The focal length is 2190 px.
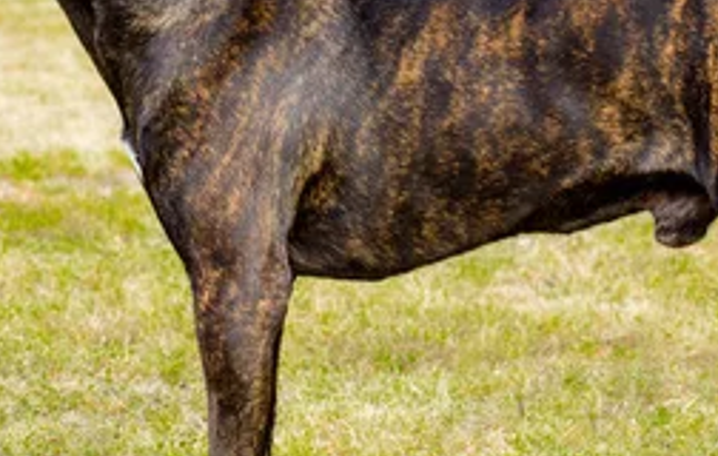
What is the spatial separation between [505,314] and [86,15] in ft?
9.58

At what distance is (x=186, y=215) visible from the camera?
4944mm

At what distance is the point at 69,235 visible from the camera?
8.73m

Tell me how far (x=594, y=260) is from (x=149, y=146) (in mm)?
3694

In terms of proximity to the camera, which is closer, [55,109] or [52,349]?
[52,349]

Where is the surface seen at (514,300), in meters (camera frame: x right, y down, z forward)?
(0.56, 0.26, 7.93)

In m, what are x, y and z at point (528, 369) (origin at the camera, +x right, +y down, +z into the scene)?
(0.54, 0.45, 7.08)

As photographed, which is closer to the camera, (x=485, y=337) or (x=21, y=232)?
(x=485, y=337)

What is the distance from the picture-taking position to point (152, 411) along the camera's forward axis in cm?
671

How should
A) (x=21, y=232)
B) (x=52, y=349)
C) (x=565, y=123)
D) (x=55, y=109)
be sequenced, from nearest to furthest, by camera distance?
(x=565, y=123) → (x=52, y=349) → (x=21, y=232) → (x=55, y=109)

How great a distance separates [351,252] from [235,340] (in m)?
0.39

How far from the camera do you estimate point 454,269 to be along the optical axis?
8.31m

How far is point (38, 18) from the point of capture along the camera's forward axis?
13769mm

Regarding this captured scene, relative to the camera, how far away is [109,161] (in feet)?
32.4

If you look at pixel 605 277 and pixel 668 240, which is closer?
pixel 668 240

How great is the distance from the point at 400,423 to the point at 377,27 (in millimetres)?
1763

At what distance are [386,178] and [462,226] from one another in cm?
21

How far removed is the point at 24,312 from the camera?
765cm

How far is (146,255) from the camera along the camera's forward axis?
846cm

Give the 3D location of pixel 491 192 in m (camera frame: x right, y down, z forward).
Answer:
(0.30, -0.08, 5.00)

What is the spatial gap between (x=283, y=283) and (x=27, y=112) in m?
6.19

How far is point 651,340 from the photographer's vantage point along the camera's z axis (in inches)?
294

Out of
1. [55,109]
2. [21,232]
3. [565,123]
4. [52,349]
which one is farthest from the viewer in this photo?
[55,109]
